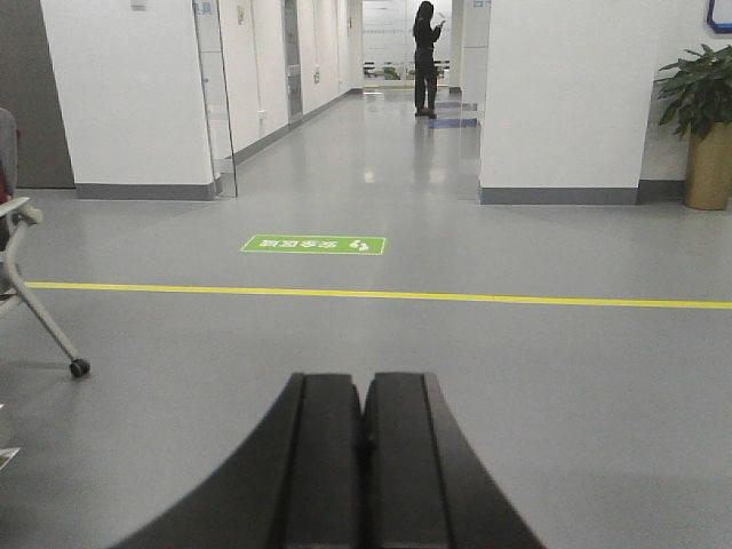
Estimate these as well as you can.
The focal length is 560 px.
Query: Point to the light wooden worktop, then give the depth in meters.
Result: I'd need a view that shows the light wooden worktop, and this one doesn't.
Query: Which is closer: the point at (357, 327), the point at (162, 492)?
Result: The point at (162, 492).
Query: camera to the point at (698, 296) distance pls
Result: Around 2.20 m.
